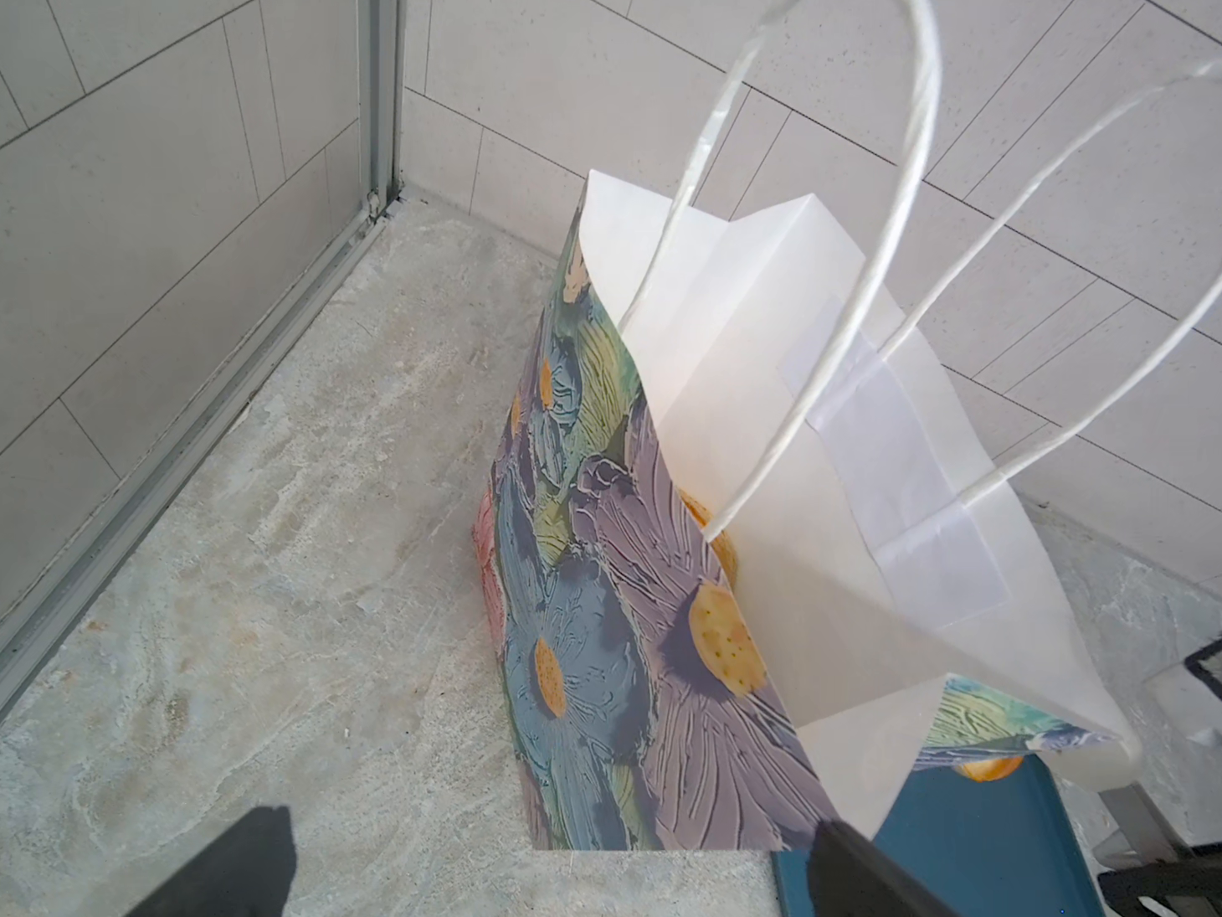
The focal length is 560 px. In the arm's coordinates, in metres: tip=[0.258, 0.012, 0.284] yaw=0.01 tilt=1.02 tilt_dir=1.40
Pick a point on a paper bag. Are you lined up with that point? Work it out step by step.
Paper bag: pixel (612, 605)
Going straight down, the gripper lands at: (413, 860)
Error right in the picture ≈ 0.046 m
Error up in the picture ≈ 0.071 m
Picture right, in the arm's axes = (cos(yaw), sin(yaw)) = (cos(0.01), sin(0.01)) = (1.000, 0.010)
Picture up, in the arm's axes = (-sin(yaw), cos(yaw)) = (-0.010, 1.000)
Move = error right · picture right + error up · picture up = 0.046 · (1.000, 0.010) + 0.071 · (-0.010, 1.000) = (0.045, 0.071) m
Goal = tip + move = (0.258, 0.012) + (0.045, 0.071) = (0.303, 0.083) m
Length of the move = √(0.045² + 0.071²) = 0.084 m
Lined up (within 0.02 m)? 0.084 ≥ 0.02, so no
